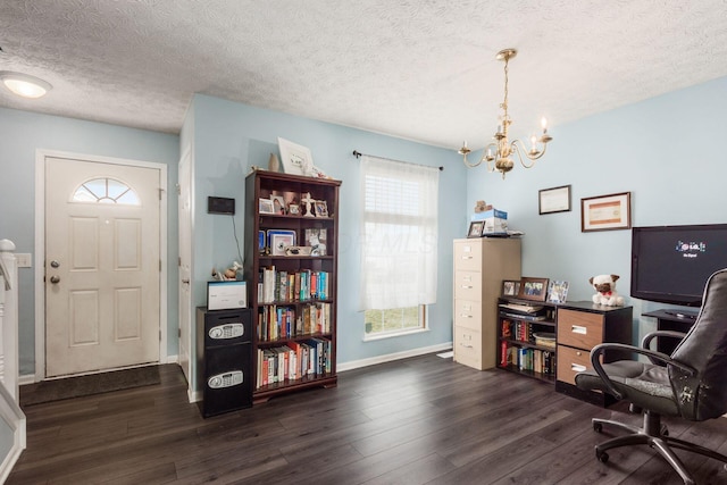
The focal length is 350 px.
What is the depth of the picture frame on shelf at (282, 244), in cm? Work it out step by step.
Opposite edges: (268, 241), (296, 241)
Real size ~ 24.9 cm
Size in pixels = 296 - 268 = 28 px
Depth = focal length * real size / size in pixels = 350 * 24.9 / 28 = 311.2 cm
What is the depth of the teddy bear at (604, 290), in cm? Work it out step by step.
Opposite edges: (592, 298), (623, 298)
Real size ~ 27.5 cm
Size in pixels = 623 - 592 = 31 px
Depth = focal length * real size / size in pixels = 350 * 27.5 / 31 = 310.5 cm
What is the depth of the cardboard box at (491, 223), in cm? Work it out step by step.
Opposite edges: (471, 220), (507, 220)
Real size ~ 39.5 cm
Size in pixels = 507 - 471 = 36 px
Depth = focal length * real size / size in pixels = 350 * 39.5 / 36 = 384.0 cm
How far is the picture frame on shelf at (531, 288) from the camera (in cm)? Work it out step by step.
Opposite edges: (519, 289), (547, 289)
Real size ~ 30.1 cm
Size in pixels = 547 - 519 = 28 px
Depth = focal length * real size / size in pixels = 350 * 30.1 / 28 = 376.2 cm
